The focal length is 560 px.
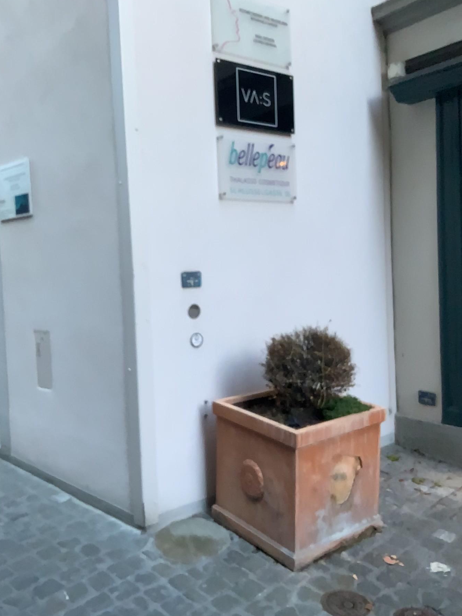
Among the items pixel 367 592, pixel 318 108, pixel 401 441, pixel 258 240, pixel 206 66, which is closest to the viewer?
pixel 367 592

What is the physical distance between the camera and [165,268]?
2.54 m

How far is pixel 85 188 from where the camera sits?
2.64 meters

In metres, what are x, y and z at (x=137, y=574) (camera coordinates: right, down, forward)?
(-0.37, 1.04, 2.20)

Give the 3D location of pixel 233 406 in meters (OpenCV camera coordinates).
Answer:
(0.01, 0.46, 2.62)

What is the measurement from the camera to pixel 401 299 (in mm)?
3507

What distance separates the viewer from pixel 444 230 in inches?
125

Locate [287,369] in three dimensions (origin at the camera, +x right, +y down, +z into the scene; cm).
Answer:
(24, 26, 239)

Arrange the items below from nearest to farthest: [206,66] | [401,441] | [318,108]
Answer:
[206,66] < [318,108] < [401,441]

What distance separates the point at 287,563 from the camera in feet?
7.29

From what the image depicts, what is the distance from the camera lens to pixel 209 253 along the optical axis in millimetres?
2686

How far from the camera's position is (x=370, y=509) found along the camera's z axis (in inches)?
98.7

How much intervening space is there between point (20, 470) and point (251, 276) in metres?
1.76

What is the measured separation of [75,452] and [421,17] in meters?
3.09

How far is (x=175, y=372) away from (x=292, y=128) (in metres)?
1.43

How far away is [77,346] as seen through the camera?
278cm

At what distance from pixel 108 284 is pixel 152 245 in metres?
0.28

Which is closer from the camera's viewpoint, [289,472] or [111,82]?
[289,472]

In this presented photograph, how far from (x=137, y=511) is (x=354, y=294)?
1.72 m

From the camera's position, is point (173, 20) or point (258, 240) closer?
point (173, 20)

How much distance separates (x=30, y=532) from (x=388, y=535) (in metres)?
1.58

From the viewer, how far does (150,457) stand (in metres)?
2.52

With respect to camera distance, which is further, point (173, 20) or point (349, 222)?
point (349, 222)
